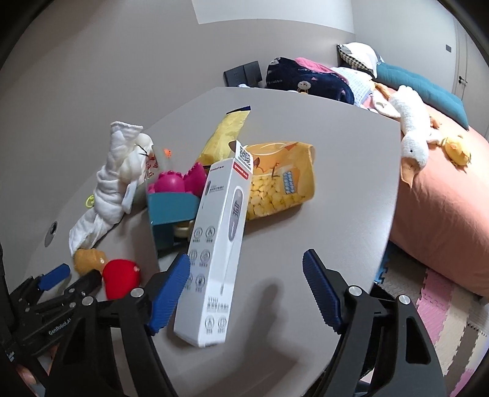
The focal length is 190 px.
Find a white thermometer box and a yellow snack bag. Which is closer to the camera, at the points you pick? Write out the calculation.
White thermometer box: pixel (204, 302), depth ≈ 10.1 cm
Yellow snack bag: pixel (282, 181), depth ≈ 14.6 cm
Compare the depths: 10.1 < 14.6
Answer: white thermometer box
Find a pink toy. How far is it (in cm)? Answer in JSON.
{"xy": [194, 180], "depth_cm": 18.3}
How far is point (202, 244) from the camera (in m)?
0.12
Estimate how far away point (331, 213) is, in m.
0.16
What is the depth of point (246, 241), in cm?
16.1
